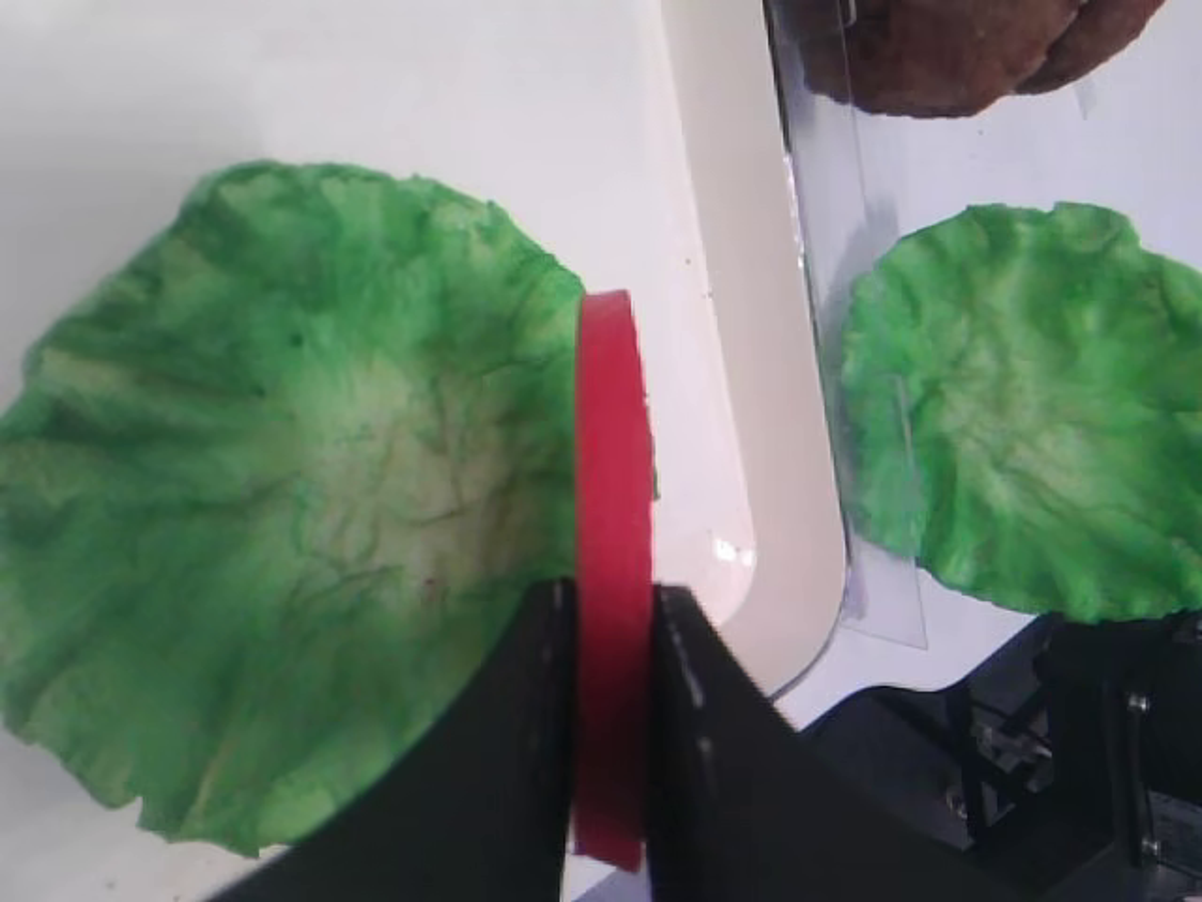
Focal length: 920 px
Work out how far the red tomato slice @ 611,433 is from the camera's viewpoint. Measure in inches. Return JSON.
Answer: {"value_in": 4.2}
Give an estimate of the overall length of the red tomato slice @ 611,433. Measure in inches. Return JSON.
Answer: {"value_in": 2.8}
